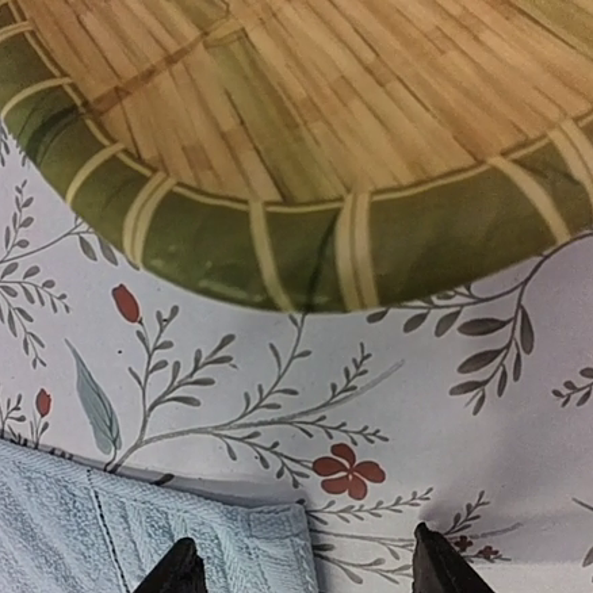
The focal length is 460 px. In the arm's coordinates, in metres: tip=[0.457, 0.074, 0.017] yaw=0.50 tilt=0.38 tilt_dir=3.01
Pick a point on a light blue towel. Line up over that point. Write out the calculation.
Light blue towel: at (4, 544)
Going straight down, the gripper lands at: (316, 542)
Error right in the picture ≈ -0.141 m
Error up in the picture ≈ -0.053 m
Picture right, in the arm's axes = (cos(yaw), sin(yaw)) = (cos(0.50), sin(0.50)) = (0.878, 0.479)
Picture up, in the arm's axes = (-sin(yaw), cos(yaw)) = (-0.479, 0.878)
Move = error right * picture right + error up * picture up = -0.141 * (0.878, 0.479) + (-0.053) * (-0.479, 0.878) = (-0.098, -0.114) m
Goal = tip + move = (0.457, 0.074) + (-0.098, -0.114) = (0.359, -0.040) m
Length of the move = sqrt((-0.098)^2 + (-0.114)^2) = 0.150 m
Lined up before moving (within 0.02 m)? 0.150 >= 0.02, so no
